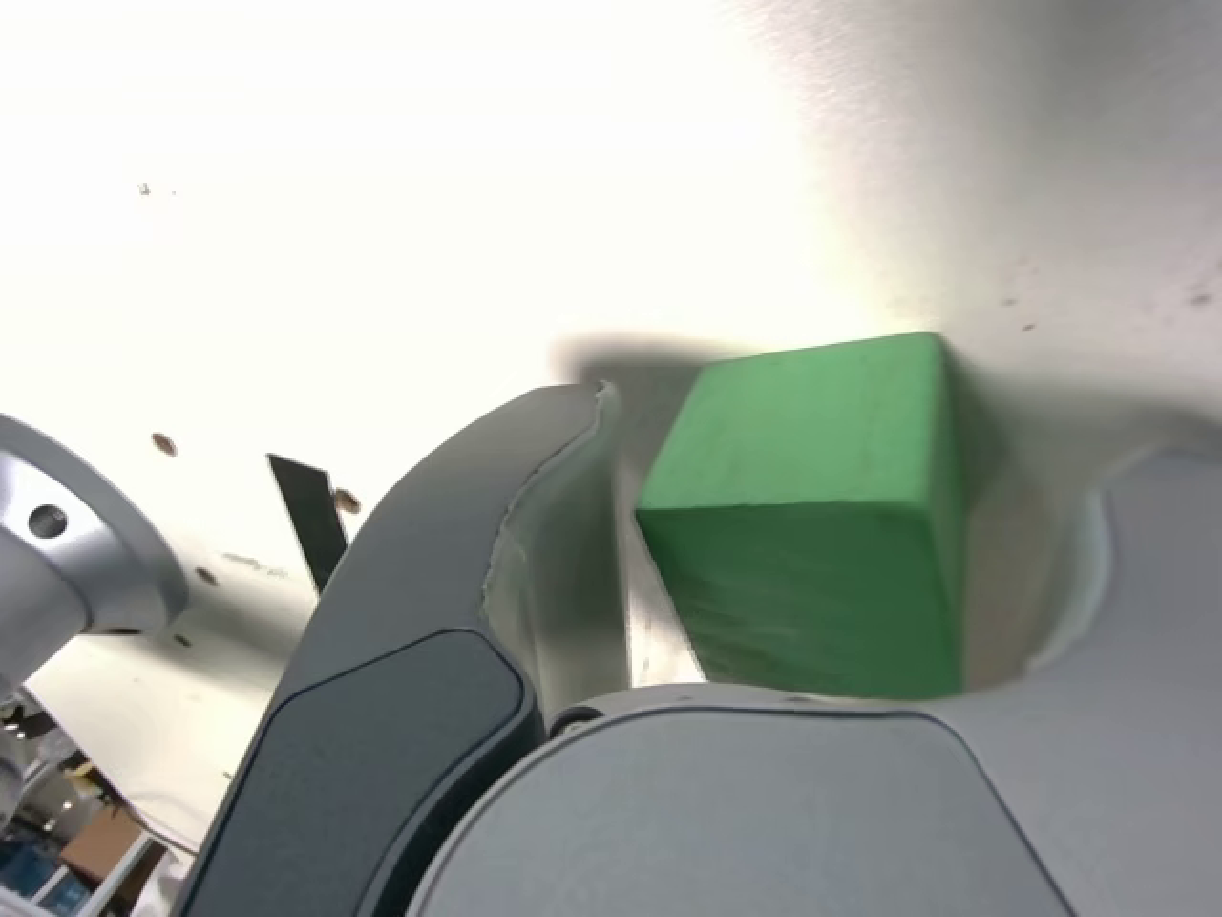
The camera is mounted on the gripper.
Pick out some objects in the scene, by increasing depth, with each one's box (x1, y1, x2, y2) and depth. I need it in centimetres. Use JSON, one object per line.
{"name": "green cube", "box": [638, 334, 964, 699], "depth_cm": 9.6}
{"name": "black tape strip", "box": [267, 455, 348, 594], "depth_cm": 21.0}

